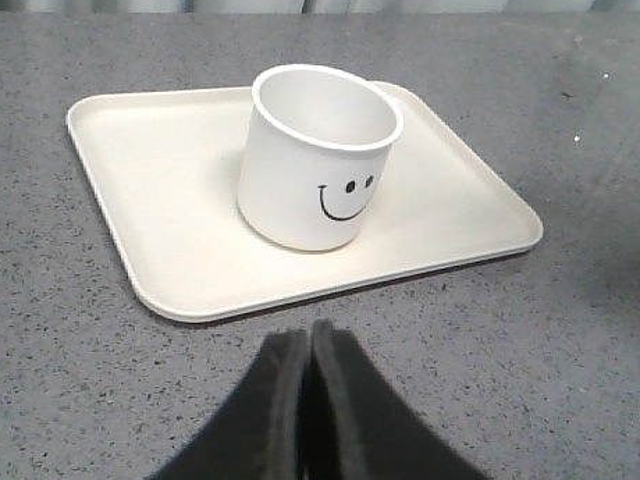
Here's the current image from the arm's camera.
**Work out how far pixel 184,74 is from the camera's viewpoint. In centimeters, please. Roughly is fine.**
57cm

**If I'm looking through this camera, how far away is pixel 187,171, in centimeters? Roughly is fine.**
47cm

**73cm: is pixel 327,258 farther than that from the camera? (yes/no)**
no

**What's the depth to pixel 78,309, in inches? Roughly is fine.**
14in

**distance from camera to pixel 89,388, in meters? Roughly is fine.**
0.33m

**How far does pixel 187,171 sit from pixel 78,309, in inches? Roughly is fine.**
6in

